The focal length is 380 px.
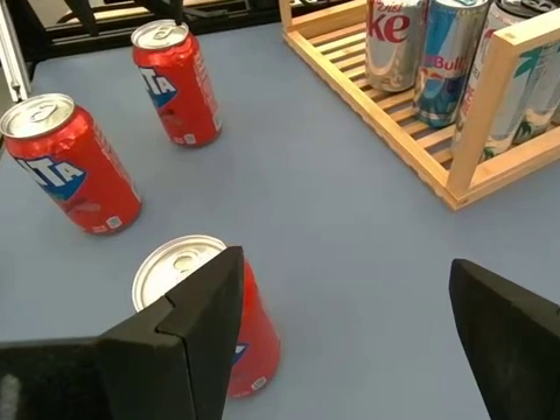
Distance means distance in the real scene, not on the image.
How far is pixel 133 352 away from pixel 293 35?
592 millimetres

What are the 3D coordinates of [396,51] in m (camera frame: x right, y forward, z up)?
(0.134, 0.426, 0.182)

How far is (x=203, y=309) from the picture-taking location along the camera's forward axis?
0.067 metres

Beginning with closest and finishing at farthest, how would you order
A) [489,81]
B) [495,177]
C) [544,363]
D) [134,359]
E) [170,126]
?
[134,359]
[544,363]
[489,81]
[495,177]
[170,126]

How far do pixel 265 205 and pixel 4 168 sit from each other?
31.7cm

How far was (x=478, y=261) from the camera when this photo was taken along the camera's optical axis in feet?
1.022

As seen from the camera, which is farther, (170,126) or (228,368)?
(170,126)

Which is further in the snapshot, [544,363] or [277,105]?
[277,105]

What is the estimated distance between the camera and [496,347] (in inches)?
3.30

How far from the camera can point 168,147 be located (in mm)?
460

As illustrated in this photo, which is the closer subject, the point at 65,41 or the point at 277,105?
the point at 277,105

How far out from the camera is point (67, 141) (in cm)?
30.7

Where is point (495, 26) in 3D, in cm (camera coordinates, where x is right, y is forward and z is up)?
(16.7, 27.8, 14.3)

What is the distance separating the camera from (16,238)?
1.305 ft

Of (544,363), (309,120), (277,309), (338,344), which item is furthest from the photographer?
(309,120)

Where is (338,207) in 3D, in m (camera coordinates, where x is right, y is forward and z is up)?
(0.058, 0.371, 0.003)

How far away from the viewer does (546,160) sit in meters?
0.364

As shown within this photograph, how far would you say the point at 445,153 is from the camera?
39.1 cm

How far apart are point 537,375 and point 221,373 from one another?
6.4 centimetres

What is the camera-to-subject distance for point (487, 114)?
0.873 feet

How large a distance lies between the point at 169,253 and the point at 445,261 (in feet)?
0.746

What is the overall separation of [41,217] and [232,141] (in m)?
0.210

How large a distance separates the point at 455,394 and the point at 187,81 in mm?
355
